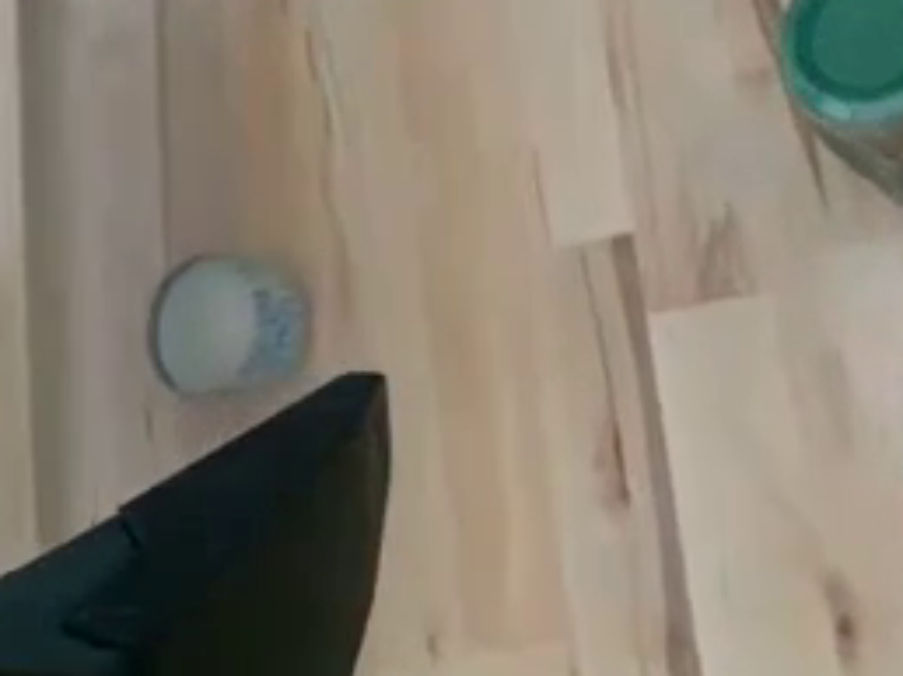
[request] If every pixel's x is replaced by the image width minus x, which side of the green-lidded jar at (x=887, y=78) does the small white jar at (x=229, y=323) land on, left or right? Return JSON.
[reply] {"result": "right"}
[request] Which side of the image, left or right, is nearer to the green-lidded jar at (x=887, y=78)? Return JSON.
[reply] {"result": "right"}
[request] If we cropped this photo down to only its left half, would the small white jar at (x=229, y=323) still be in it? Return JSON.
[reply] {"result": "yes"}
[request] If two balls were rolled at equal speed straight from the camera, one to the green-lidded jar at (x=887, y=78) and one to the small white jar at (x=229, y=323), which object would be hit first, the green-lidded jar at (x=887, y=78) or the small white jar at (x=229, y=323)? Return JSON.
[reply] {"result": "the green-lidded jar"}
